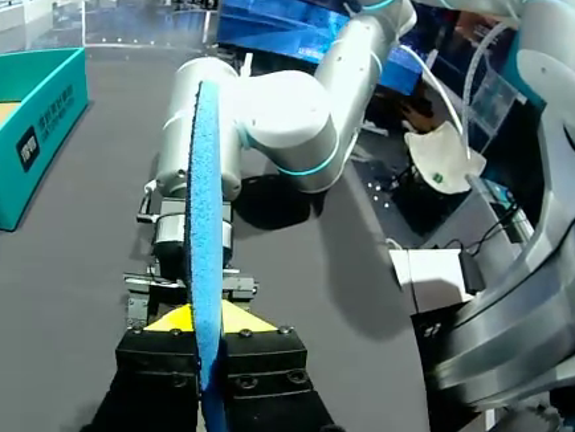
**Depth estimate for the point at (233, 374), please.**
About 7.5cm.

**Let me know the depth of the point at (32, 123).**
Roughly 26.5cm from the viewpoint.

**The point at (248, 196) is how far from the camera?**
Looks like 45.6cm.

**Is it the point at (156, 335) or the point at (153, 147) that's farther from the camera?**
I'd go with the point at (153, 147).

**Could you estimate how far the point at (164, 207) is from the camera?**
22.4cm or so.

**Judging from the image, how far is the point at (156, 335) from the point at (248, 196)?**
approx 38.4cm

